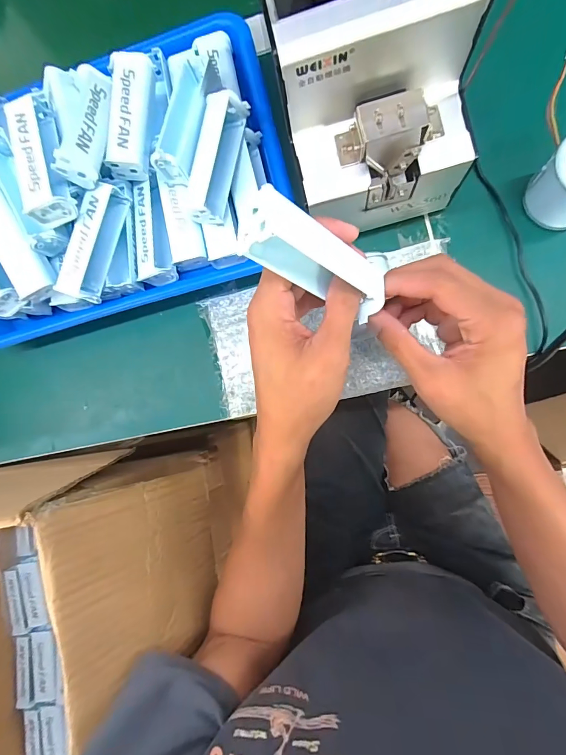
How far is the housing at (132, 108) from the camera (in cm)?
33.5
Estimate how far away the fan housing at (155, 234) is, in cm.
35.4
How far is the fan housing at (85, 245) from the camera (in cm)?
33.3
